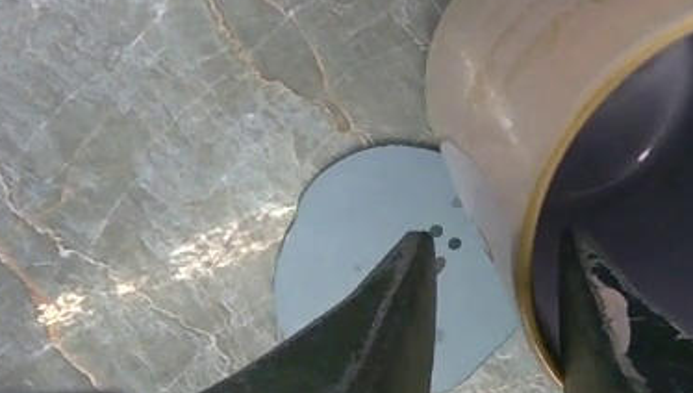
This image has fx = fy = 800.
How far away does the spot at (447, 373) sit from the point where this was shot? Answer in centimetres. Reply in plain English. -> Relative to the camera, the spot at (447, 373) sits at a depth of 27.3 centimeters.
What distance separates the spot at (63, 327) from the spot at (26, 23)? Answer in centimetres. Reply in plain English. -> The vector from the spot at (63, 327) to the spot at (26, 23) has a length of 9.0 centimeters.
Quick one: the spot at (63, 327) nearer the lens than the spot at (658, 223)? -> No.
What's the camera's distance to the spot at (26, 23)? Answer in centimetres. Reply in plain English. -> The distance between the lens and the spot at (26, 23) is 22.4 centimeters.
Give me the depth of the spot at (63, 139). Answer in centimetres. Reply in plain English. -> From the lens, the spot at (63, 139) is about 23.7 centimeters away.
Where along the depth axis is the spot at (291, 28), counting from the camera? Answer in centimetres. Reply in plain English. -> The estimated depth of the spot at (291, 28) from the camera is 22.7 centimeters.
i need the depth for the spot at (375, 30)
Answer in centimetres. Reply in plain English. -> Measured from the camera, the spot at (375, 30) is 22.8 centimeters away.
